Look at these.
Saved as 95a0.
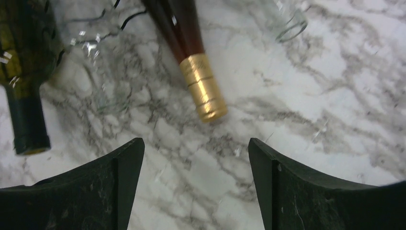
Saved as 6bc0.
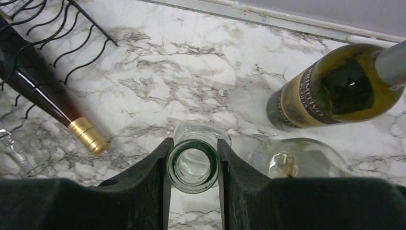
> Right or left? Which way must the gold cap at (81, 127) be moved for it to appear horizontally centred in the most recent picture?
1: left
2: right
2
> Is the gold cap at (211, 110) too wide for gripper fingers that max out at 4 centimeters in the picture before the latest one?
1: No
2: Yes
1
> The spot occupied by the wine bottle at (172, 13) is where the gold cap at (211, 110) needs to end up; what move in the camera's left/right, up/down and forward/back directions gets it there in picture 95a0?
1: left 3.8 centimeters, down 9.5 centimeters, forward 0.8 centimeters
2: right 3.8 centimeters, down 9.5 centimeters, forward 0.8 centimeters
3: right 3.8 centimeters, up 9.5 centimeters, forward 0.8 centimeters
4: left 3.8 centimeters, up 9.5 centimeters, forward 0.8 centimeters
4
